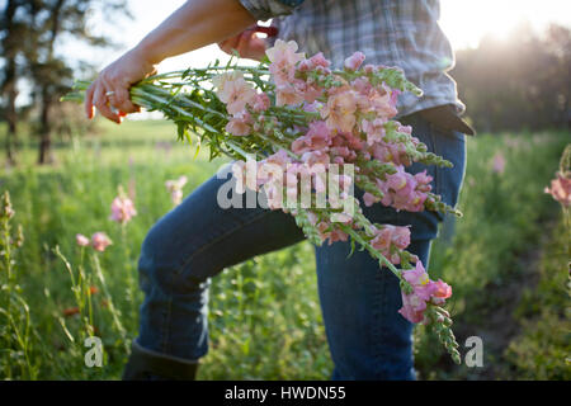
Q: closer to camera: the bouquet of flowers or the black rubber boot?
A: bouquet of flowers
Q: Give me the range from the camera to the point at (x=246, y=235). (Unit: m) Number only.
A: 1.29
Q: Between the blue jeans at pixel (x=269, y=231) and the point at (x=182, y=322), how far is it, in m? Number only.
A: 0.33
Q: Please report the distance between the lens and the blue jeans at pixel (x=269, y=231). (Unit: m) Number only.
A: 1.28
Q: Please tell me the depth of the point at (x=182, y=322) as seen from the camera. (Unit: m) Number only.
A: 1.42
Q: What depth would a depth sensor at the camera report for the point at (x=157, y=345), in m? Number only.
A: 1.42
